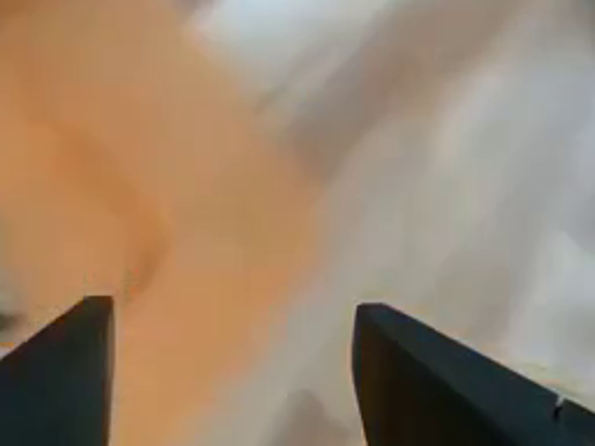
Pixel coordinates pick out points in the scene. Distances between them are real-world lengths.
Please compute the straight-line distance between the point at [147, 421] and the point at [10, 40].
Approximately 5.6 in.
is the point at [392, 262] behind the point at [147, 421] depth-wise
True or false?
true
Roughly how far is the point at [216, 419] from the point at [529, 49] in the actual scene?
11.8 in
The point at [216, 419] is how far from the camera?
That's 11.1 in.
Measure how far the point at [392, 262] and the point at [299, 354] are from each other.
It comes to 2.8 in.
